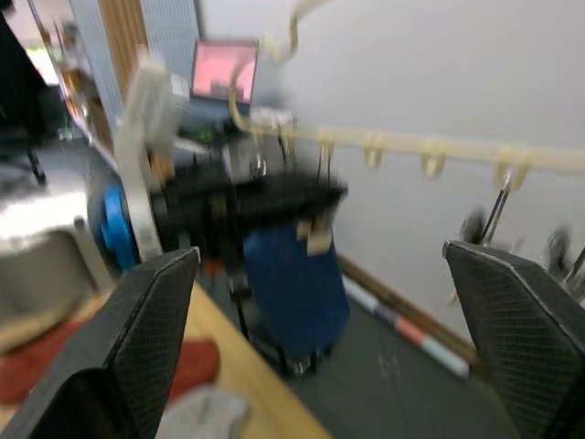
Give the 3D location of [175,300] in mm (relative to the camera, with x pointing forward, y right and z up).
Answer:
(85, -28, -20)

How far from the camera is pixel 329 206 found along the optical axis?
20.0 centimetres

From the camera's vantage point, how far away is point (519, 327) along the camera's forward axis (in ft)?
0.234

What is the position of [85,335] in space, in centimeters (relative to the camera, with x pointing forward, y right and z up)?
(6.2, -3.6, -2.0)

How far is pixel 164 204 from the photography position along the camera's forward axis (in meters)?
0.179

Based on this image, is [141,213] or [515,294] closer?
[515,294]

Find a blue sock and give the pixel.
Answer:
(297, 283)

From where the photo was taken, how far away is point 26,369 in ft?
1.186

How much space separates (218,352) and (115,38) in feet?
1.286

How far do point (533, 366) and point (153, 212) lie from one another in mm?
160

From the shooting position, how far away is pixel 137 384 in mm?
64

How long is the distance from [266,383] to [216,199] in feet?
0.822

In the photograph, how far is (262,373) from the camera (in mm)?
369

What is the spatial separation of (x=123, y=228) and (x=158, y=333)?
0.115 meters

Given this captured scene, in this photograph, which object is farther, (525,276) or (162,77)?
(162,77)

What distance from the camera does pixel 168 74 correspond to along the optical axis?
0.539 feet

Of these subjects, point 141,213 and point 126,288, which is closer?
point 126,288

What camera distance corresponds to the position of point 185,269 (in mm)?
93
